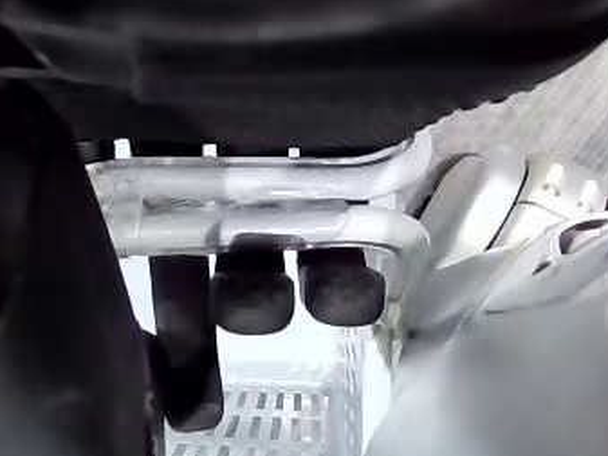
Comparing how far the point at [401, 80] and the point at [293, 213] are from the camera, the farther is the point at [293, 213].
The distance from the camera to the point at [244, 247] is 9 cm.
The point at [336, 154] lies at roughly 9 cm from the camera.
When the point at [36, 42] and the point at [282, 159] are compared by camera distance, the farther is the point at [282, 159].
